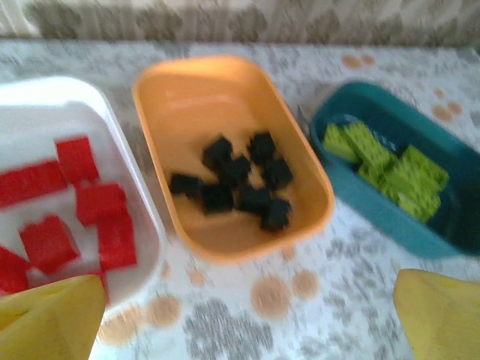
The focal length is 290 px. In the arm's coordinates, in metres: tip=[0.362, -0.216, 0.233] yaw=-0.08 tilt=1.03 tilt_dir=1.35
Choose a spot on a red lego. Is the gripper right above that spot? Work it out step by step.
Red lego: at (50, 247)
Where the gripper would land: (198, 337)
Gap right in the image ≈ -0.134 m
Gap up in the image ≈ 0.065 m
Image right, in the arm's axes = (cos(yaw), sin(yaw)) = (cos(-0.08), sin(-0.08)) = (0.997, -0.080)
Image up, in the arm's axes = (-sin(yaw), cos(yaw)) = (0.080, 0.997)
Move = gap right * image right + gap up * image up = -0.134 * (0.997, -0.080) + 0.065 * (0.080, 0.997) = (-0.128, 0.076) m
Target = tip + move = (0.362, -0.216) + (-0.128, 0.076) = (0.234, -0.140) m
Length of the move = sqrt((-0.128)^2 + 0.076^2) = 0.149 m
Lined up (within 0.02 m)? 0.149 >= 0.02, so no
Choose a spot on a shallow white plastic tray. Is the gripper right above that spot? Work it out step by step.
Shallow white plastic tray: at (42, 110)
Where the gripper would land: (198, 337)
Gap right in the image ≈ -0.187 m
Gap up in the image ≈ 0.212 m
Image right, in the arm's axes = (cos(yaw), sin(yaw)) = (cos(-0.08), sin(-0.08)) = (0.997, -0.080)
Image up, in the arm's axes = (-sin(yaw), cos(yaw)) = (0.080, 0.997)
Move = gap right * image right + gap up * image up = -0.187 * (0.997, -0.080) + 0.212 * (0.080, 0.997) = (-0.169, 0.226) m
Target = tip + move = (0.362, -0.216) + (-0.169, 0.226) = (0.193, 0.010) m
Length of the move = sqrt((-0.169)^2 + 0.226^2) = 0.282 m
Lined up (within 0.02 m)? 0.282 >= 0.02, so no
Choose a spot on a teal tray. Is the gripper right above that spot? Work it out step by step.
Teal tray: at (451, 234)
Where the gripper would land: (198, 337)
Gap right in the image ≈ 0.315 m
Gap up in the image ≈ 0.118 m
Image right, in the arm's axes = (cos(yaw), sin(yaw)) = (cos(-0.08), sin(-0.08)) = (0.997, -0.080)
Image up, in the arm's axes = (-sin(yaw), cos(yaw)) = (0.080, 0.997)
Move = gap right * image right + gap up * image up = 0.315 * (0.997, -0.080) + 0.118 * (0.080, 0.997) = (0.323, 0.092) m
Target = tip + move = (0.362, -0.216) + (0.323, 0.092) = (0.685, -0.124) m
Length of the move = sqrt(0.323^2 + 0.092^2) = 0.336 m
Lined up (within 0.02 m)? 0.336 >= 0.02, so no
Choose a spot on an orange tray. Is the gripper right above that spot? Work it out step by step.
Orange tray: at (197, 99)
Where the gripper would land: (198, 337)
Gap right in the image ≈ -0.023 m
Gap up in the image ≈ 0.283 m
Image right, in the arm's axes = (cos(yaw), sin(yaw)) = (cos(-0.08), sin(-0.08)) = (0.997, -0.080)
Image up, in the arm's axes = (-sin(yaw), cos(yaw)) = (0.080, 0.997)
Move = gap right * image right + gap up * image up = -0.023 * (0.997, -0.080) + 0.283 * (0.080, 0.997) = (0.000, 0.284) m
Target = tip + move = (0.362, -0.216) + (0.000, 0.284) = (0.362, 0.068) m
Length of the move = sqrt(0.000^2 + 0.284^2) = 0.284 m
Lined up (within 0.02 m)? 0.284 >= 0.02, so no
